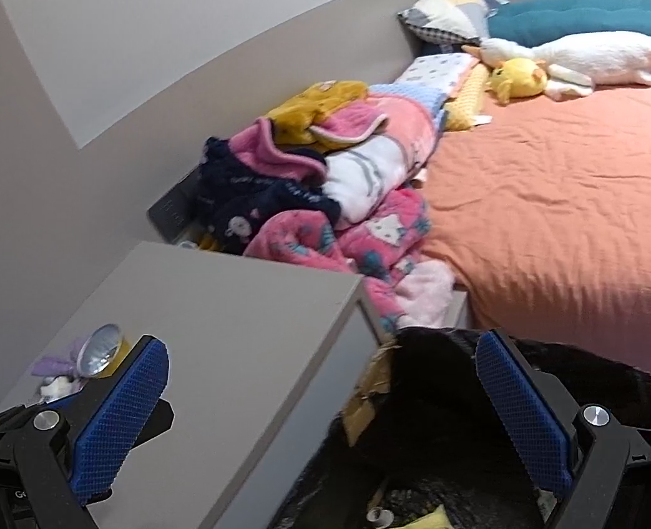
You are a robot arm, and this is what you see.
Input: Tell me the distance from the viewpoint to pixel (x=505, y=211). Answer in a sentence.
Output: Pixel (x=505, y=211) sits 76.7 centimeters from the camera.
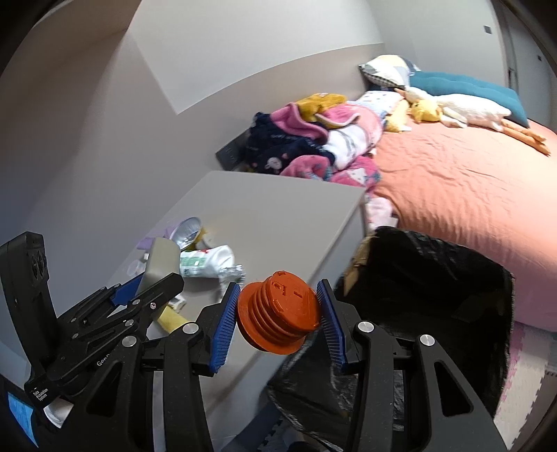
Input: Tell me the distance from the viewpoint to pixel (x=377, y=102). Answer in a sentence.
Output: Pixel (x=377, y=102) sits 104.1 centimeters from the camera.
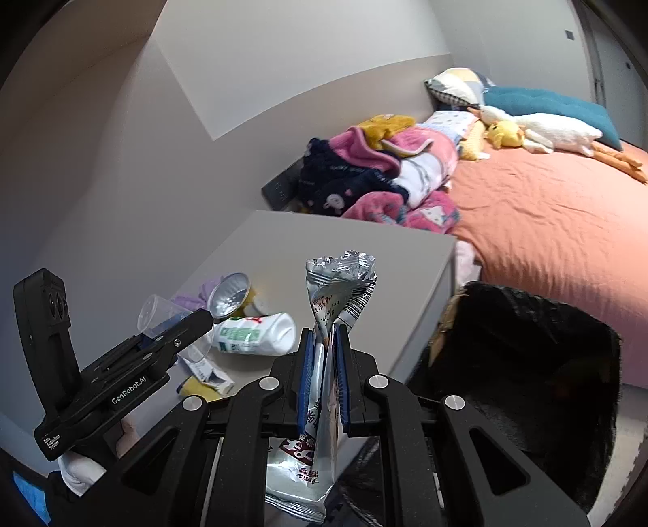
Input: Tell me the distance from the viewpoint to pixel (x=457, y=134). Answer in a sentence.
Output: Pixel (x=457, y=134) sits 92.7 centimeters from the camera.
